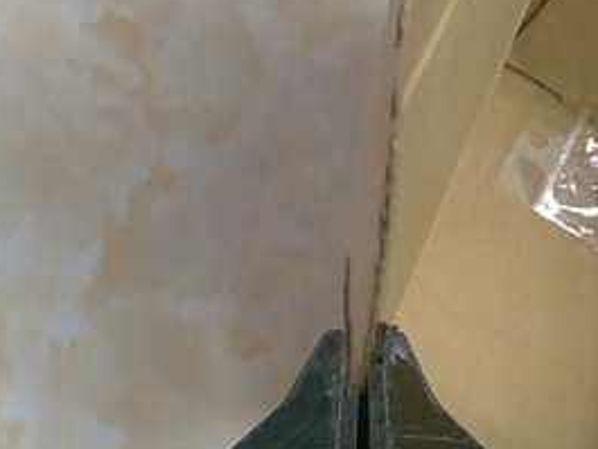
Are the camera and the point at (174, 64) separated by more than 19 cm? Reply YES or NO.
YES
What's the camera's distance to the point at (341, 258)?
30.2 cm, roughly.
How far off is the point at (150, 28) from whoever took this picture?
It's 30.9 cm away.
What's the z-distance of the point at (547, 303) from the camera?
30.5 cm from the camera.
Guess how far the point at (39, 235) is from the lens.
About 28.4 cm.
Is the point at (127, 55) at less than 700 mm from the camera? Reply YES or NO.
YES
